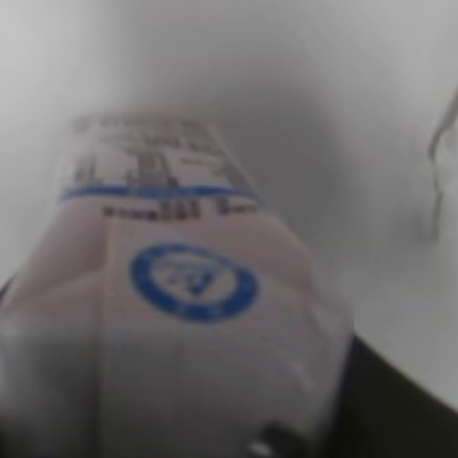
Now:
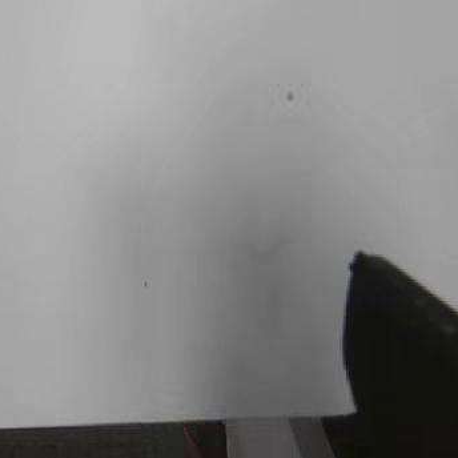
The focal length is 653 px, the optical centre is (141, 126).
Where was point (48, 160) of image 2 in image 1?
out of view
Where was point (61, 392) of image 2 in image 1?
out of view
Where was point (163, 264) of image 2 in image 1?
out of view
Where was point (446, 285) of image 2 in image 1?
out of view
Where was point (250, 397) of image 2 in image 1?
out of view
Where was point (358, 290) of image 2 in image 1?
on the gripper
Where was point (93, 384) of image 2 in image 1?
out of view
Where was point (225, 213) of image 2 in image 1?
out of view
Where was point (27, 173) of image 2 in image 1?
out of view
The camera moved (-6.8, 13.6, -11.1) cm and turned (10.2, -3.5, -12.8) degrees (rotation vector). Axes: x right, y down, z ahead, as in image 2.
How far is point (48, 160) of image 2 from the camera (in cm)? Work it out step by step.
In image 1: out of view, so can't triangulate
Depth ~ 32.8 cm
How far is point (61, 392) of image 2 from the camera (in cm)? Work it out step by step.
In image 1: out of view, so can't triangulate
Depth ~ 32.8 cm
